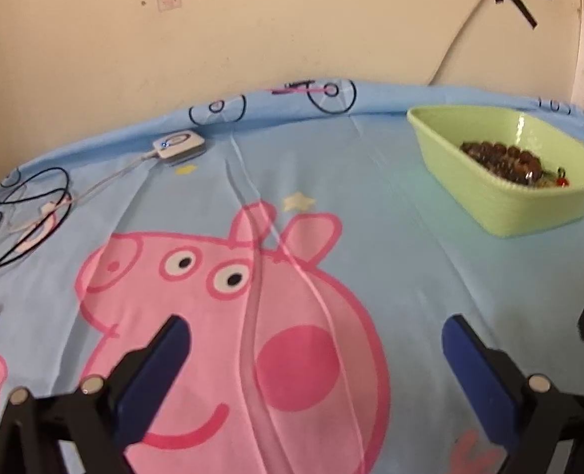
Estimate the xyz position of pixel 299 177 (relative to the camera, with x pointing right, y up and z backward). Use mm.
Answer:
(7, 55, -280)

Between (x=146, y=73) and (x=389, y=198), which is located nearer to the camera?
(x=389, y=198)

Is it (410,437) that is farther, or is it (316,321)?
(316,321)

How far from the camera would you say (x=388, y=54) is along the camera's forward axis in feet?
1.24

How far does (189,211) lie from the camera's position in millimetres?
257

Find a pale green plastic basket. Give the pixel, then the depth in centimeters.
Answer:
[531,213], 16.2 centimeters

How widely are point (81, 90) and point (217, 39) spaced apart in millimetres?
232

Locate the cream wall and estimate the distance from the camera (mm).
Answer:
(261, 6), 326 mm

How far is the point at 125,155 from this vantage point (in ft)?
1.28

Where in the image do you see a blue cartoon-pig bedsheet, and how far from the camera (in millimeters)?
(361,201), 241 millimeters

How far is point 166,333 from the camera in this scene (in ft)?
0.31

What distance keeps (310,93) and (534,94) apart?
43.9cm

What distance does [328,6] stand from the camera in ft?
1.09

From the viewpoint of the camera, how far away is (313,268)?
192 millimetres

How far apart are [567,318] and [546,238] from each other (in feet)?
0.26

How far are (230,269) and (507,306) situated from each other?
0.17 meters

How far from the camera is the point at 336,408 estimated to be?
123 millimetres

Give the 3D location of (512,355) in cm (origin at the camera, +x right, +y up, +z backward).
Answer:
(11.5, -6.3, -12.3)

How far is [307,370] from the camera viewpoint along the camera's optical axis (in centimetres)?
14.0

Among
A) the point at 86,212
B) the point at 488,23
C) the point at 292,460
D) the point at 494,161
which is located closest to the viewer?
the point at 292,460
